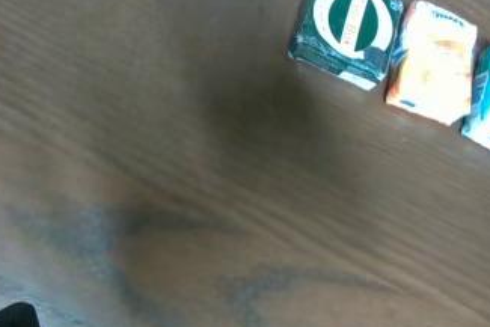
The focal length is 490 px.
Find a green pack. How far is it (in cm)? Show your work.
Pixel: (349, 23)
Edges: (304, 8), (391, 46)
Apparent size = sqrt((391 - 304)**2 + (46 - 8)**2) = 95 px
True size ~ 6.2 cm
Distance = focal length * true size / apparent size = 490 * 6.2 / 95 = 32.0 cm
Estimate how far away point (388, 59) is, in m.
0.314
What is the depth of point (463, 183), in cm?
33.6
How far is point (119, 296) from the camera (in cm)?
25.8
